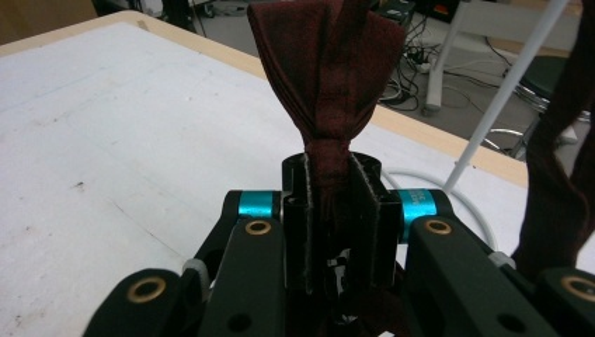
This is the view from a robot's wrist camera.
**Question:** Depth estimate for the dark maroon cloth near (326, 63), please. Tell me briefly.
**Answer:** Roughly 9.5cm from the viewpoint.

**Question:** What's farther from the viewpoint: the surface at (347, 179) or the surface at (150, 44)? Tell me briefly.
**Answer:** The surface at (150, 44) is farther.

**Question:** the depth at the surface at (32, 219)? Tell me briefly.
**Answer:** That's 24.5cm.

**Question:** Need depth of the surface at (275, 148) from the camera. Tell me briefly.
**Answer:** The depth is 31.9cm.

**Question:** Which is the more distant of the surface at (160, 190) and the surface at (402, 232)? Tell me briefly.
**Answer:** The surface at (160, 190) sits farther back.

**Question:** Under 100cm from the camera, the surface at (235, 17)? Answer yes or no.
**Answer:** no

